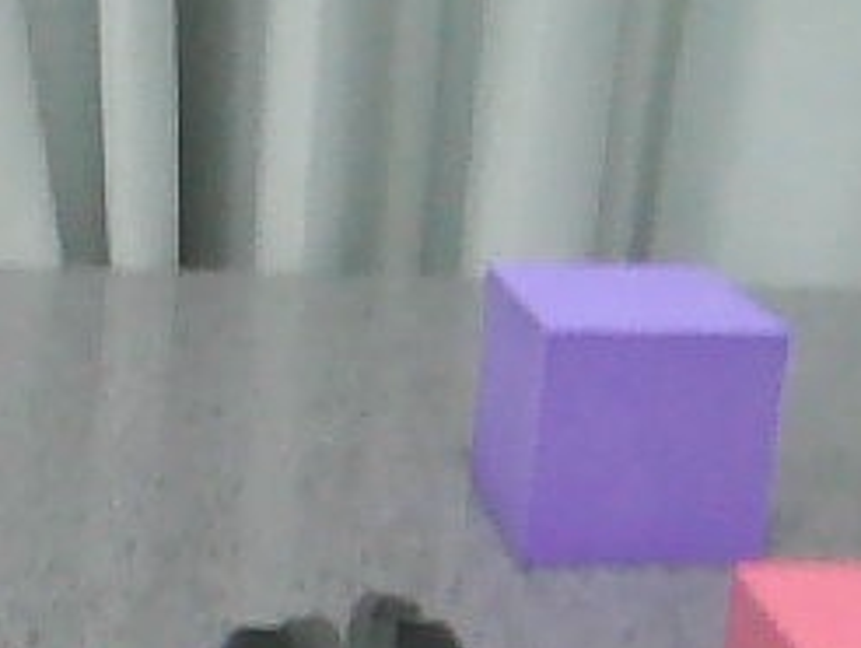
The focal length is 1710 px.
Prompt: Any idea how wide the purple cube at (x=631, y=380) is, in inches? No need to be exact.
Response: roughly 3 inches

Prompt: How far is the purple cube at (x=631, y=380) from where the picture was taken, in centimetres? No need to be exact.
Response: roughly 41 centimetres

